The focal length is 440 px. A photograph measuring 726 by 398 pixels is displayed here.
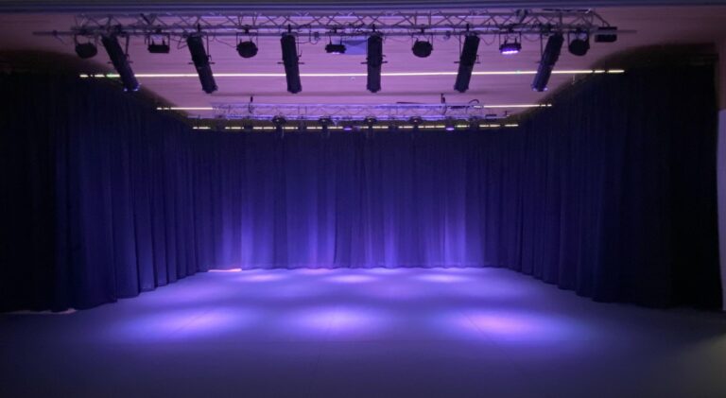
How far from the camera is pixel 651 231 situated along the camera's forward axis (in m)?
7.12

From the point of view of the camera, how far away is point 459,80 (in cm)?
598

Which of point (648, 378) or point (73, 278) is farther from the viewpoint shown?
point (73, 278)

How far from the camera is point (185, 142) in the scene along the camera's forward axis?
11.4 meters

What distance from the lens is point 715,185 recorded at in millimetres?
6895

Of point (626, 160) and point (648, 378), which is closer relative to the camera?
point (648, 378)

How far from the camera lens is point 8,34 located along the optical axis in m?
5.90

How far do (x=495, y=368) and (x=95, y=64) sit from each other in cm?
756

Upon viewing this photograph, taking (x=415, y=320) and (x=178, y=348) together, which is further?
(x=415, y=320)

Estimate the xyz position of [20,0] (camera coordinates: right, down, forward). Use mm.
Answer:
(-2972, -1722, 3844)

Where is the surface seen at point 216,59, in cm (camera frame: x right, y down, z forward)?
(-226, -217, 687)

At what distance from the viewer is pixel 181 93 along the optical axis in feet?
29.6

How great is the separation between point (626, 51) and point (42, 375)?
8785 millimetres

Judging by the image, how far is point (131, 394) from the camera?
409 centimetres

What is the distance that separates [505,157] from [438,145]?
6.01 ft

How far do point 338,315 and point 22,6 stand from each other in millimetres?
5265

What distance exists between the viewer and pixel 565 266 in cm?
877

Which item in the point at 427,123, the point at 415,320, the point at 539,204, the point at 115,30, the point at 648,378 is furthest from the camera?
the point at 427,123

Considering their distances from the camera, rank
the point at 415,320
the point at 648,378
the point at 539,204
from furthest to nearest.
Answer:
the point at 539,204 → the point at 415,320 → the point at 648,378

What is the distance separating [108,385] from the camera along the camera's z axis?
4.30 metres

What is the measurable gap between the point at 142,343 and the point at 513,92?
794 centimetres

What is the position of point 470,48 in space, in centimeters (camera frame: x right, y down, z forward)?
(132, -185, 546)

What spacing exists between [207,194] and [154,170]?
8.19 ft
